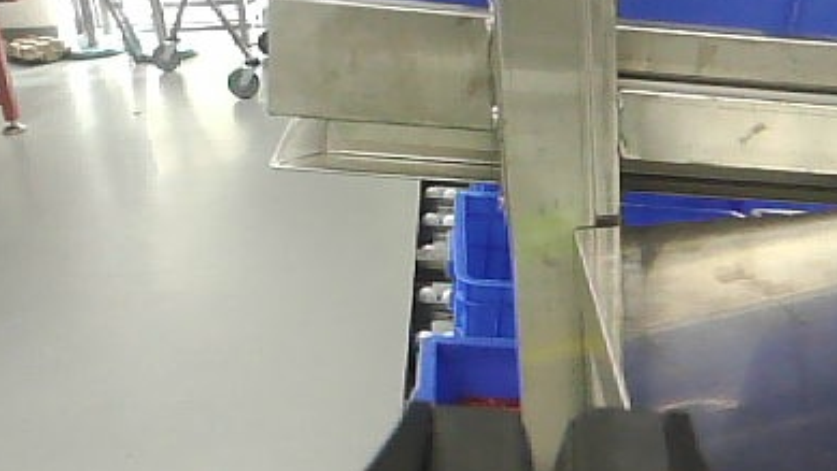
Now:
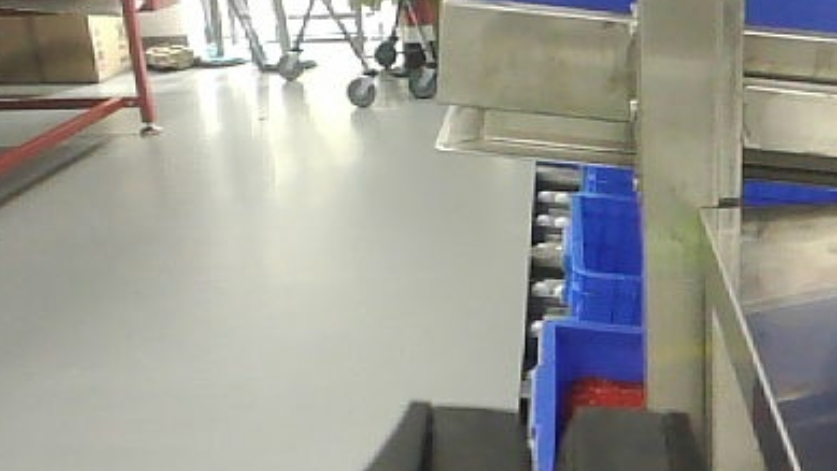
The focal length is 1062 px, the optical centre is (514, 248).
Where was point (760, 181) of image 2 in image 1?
[643, 193]
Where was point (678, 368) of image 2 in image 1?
[558, 408]
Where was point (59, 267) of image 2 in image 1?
out of view
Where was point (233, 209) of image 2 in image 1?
[105, 212]
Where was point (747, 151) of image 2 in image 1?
[625, 162]
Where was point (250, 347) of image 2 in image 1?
[122, 362]
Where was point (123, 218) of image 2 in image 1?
out of view
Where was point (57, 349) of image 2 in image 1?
out of view
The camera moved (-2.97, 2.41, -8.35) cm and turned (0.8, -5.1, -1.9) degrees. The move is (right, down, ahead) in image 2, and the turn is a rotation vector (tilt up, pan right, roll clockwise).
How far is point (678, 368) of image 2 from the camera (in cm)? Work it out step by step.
In image 1: (558, 408)
Lens distortion: small
With the camera's turn undone = (558, 408) rotated by (-0.8, 5.1, 1.9) degrees = (648, 427)
Shift in y = 427 − 368 = 59 px
Pixels from centre = 427 − 248 = 179 px
Depth = (focal length × move down − pixels from centre × move ahead) ÷ shift = (1062 × 2.41 − 179 × (-8.35)) ÷ 59 = (2559.42 − (-1494.65)) ÷ 59 = 4054.07 ÷ 59 = 68.7 cm
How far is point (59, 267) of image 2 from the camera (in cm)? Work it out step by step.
In image 1: out of view, so can't triangulate
Depth by eye ≈ 263.8 cm
